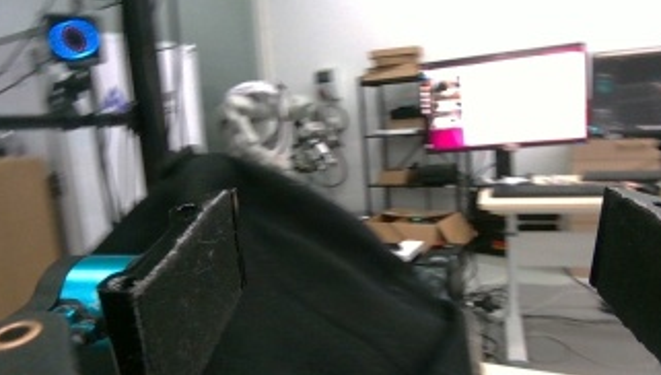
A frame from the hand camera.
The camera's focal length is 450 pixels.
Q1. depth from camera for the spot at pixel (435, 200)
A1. 335.7cm.

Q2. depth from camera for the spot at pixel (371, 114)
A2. 362.9cm.

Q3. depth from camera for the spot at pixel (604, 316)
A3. 199.1cm.

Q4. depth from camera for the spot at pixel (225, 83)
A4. 352.5cm.

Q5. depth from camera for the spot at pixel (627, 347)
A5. 172.0cm.

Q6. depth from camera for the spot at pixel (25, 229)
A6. 174.4cm.

